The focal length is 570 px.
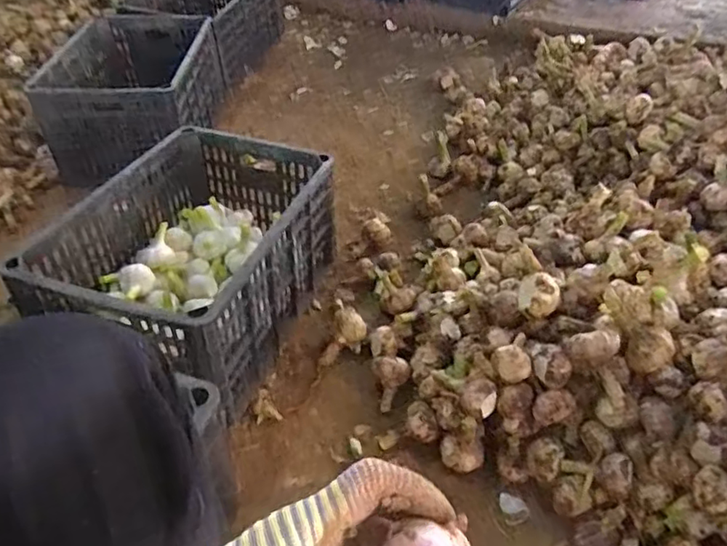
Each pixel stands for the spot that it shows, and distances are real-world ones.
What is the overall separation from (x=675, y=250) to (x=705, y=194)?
0.17m

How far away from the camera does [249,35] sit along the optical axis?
1651mm

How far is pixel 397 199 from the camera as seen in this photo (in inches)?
47.30

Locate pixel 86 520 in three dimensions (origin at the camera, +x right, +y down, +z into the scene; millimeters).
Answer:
(-164, 147, 349)

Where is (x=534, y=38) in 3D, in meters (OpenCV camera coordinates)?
(0.493, -0.672, 1.613)

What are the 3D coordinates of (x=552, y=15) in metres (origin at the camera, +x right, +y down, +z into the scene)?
(0.568, -0.769, 1.677)

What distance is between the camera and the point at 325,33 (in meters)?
1.89

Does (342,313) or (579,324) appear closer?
(579,324)

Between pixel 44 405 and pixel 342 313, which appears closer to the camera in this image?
pixel 44 405

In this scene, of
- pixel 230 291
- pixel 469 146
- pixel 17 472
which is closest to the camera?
pixel 17 472

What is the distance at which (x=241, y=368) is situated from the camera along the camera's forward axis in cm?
81.5

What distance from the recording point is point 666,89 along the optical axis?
118.1 centimetres

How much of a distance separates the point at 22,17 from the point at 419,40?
1.30m

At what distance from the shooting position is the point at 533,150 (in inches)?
47.44

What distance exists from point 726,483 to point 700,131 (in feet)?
2.30

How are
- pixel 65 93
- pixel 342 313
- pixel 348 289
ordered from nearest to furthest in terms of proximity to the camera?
pixel 342 313
pixel 348 289
pixel 65 93

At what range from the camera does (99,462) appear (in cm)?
35.4

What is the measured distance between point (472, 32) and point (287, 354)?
128.3cm

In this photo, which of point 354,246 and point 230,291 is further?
point 354,246

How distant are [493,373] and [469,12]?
1393 millimetres

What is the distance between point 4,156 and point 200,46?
0.47 metres

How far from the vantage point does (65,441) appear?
34.9 centimetres

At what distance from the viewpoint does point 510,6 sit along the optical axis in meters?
1.70
